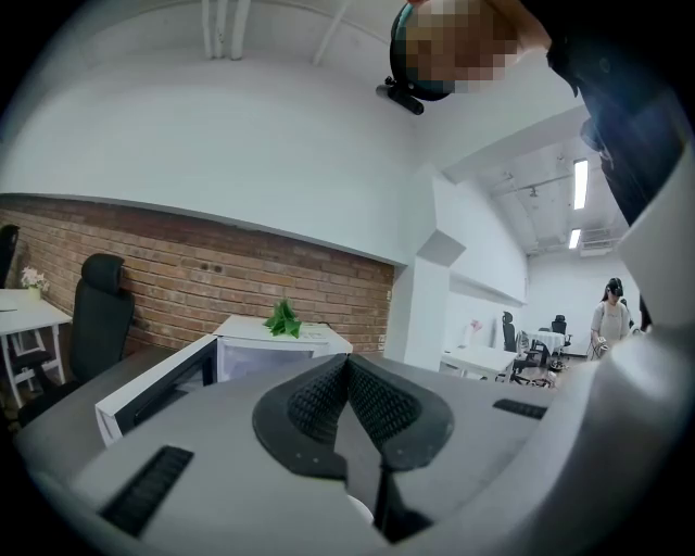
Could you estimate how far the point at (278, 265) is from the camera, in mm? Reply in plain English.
In this image, the depth of the point at (278, 265) is roughly 806 millimetres.
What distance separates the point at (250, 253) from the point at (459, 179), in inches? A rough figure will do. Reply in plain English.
Straight-line distance, the point at (250, 253) to the point at (459, 179): 61 inches.
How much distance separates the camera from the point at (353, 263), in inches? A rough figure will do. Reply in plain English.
Seen from the camera, the point at (353, 263) lies at a depth of 40 inches.
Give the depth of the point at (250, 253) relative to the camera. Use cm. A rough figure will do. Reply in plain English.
Seen from the camera, the point at (250, 253) lies at a depth of 75 centimetres.
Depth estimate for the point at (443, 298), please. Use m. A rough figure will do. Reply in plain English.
Looking through the camera, the point at (443, 298) is about 1.09 metres away.
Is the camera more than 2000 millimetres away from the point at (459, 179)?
nope
